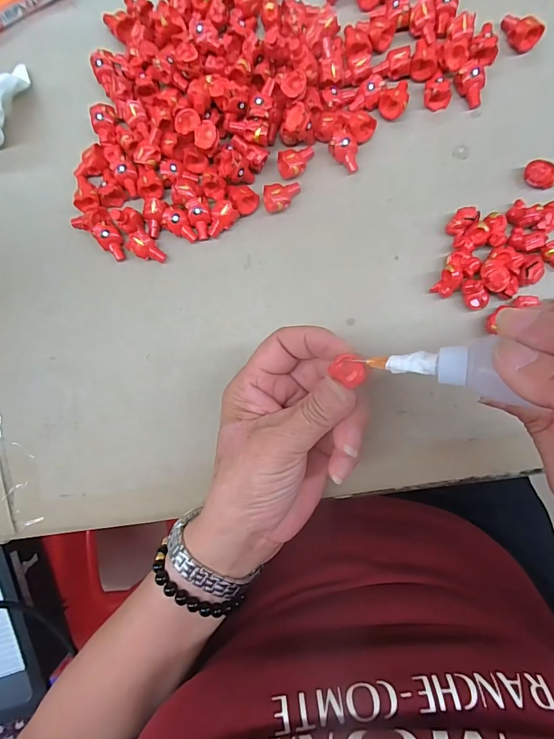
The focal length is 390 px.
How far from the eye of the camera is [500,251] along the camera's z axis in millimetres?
244

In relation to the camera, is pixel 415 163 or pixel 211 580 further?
pixel 415 163

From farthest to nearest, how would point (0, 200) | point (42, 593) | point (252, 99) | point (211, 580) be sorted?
point (42, 593) → point (0, 200) → point (252, 99) → point (211, 580)

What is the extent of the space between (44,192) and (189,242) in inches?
4.42

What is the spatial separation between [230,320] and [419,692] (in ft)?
0.753

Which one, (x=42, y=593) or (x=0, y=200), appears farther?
(x=42, y=593)

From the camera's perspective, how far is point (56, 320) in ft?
0.900

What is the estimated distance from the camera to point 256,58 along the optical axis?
0.893 feet

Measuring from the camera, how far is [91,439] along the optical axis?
0.886ft

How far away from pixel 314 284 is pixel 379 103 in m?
0.126

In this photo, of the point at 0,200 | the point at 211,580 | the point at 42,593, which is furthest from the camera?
the point at 42,593

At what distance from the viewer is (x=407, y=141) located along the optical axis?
26.9 cm

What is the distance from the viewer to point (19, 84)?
10.79 inches

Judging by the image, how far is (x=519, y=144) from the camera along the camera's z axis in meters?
0.265

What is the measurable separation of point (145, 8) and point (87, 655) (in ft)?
1.458

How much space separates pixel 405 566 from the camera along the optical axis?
262mm

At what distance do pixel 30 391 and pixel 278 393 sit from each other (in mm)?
183

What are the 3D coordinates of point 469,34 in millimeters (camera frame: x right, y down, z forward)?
(126, -219, 263)

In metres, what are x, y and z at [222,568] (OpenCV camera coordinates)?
(-0.032, 0.115, 0.219)

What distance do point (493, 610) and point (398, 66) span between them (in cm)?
35.4

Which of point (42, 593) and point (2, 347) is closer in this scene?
point (2, 347)

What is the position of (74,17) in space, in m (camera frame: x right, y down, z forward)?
(-0.152, -0.263, 0.302)

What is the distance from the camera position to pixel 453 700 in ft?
0.557
